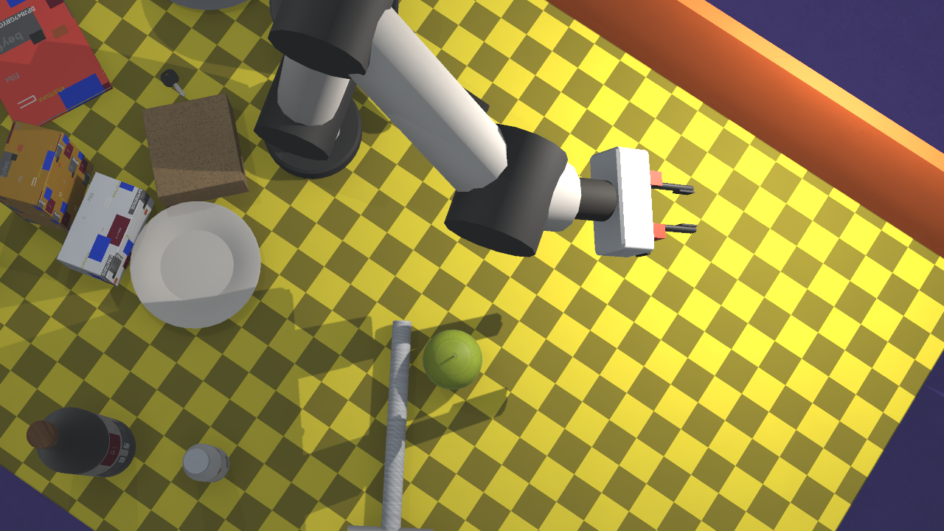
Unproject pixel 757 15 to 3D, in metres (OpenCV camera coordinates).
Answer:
(0.574, -0.503, 2.597)

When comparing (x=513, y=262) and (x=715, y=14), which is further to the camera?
(x=513, y=262)

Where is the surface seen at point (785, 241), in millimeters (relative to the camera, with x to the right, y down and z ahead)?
(429, -33, 1764)

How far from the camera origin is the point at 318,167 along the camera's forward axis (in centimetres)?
171.8

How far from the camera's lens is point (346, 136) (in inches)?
68.01

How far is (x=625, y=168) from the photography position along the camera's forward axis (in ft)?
4.686

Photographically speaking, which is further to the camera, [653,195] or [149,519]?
[653,195]

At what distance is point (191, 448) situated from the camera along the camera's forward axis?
5.191 feet

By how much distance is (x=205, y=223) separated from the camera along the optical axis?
5.655 feet

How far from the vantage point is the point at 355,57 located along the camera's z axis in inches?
48.18

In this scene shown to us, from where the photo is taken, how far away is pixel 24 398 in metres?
1.678

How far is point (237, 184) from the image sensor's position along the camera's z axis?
66.62 inches

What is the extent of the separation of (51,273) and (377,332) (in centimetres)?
43.9

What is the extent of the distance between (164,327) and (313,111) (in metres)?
0.389

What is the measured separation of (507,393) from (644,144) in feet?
1.296

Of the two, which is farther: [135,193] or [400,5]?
[400,5]

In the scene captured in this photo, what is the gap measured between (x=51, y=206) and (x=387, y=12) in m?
0.597
